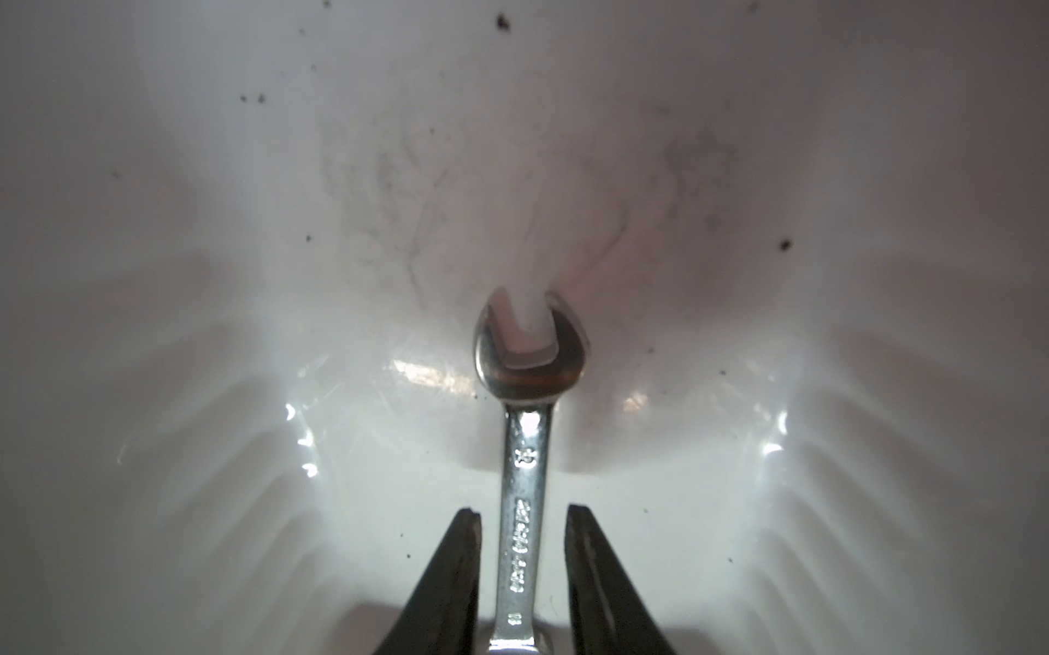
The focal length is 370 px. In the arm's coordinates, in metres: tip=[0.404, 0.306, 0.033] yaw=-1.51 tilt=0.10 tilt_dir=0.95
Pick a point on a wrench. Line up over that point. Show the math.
Wrench: pixel (525, 482)
Spot straight below the gripper: (524, 480)
Error right in the picture: about 0.000 m
Error up in the picture: about 0.000 m
Picture right, in the arm's axes = (cos(yaw), sin(yaw)) = (cos(-1.51), sin(-1.51)) = (0.061, -0.998)
Picture up, in the arm's axes = (-sin(yaw), cos(yaw)) = (0.998, 0.061)
Move = error right * picture right + error up * picture up = 0.000 * (0.061, -0.998) + 0.000 * (0.998, 0.061) = (0.000, 0.000) m
New position = tip + move = (0.404, 0.306) + (0.000, 0.000) = (0.404, 0.306) m
Distance to move = sqrt(0.000^2 + 0.000^2) = 0.000 m
Lined up already (within 0.02 m)? 0.000 < 0.02, so yes
